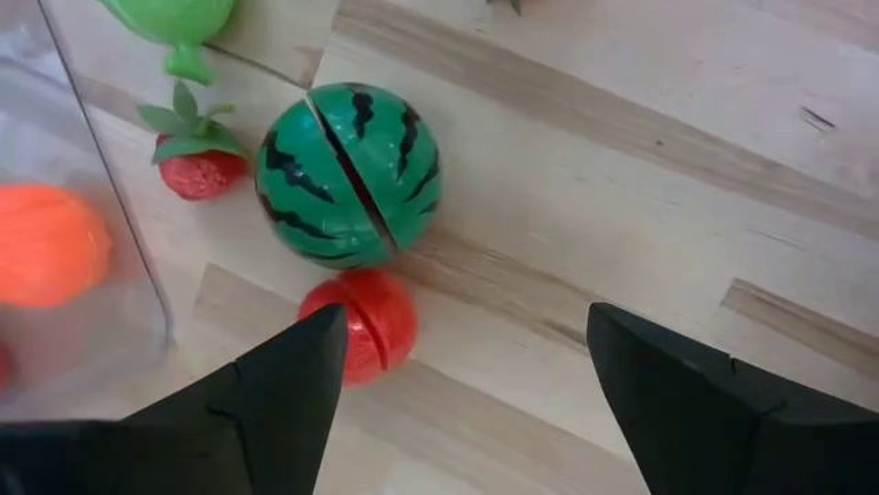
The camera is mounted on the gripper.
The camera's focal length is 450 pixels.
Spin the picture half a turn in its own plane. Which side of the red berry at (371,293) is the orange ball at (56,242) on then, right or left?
right
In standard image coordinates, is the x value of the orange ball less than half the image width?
yes
